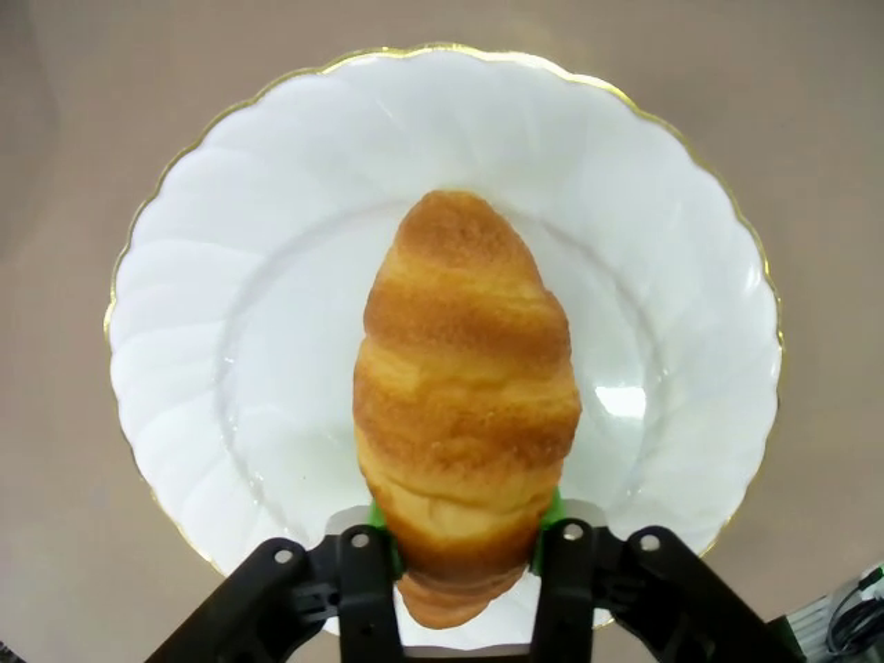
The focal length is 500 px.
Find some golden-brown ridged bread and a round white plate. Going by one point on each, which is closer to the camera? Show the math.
Golden-brown ridged bread: pixel (467, 399), depth ≈ 9.9 cm
Round white plate: pixel (263, 235), depth ≈ 12.6 cm
Depths: 9.9 < 12.6
Answer: golden-brown ridged bread
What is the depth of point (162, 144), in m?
0.127
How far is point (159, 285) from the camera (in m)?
0.131
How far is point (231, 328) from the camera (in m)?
0.139
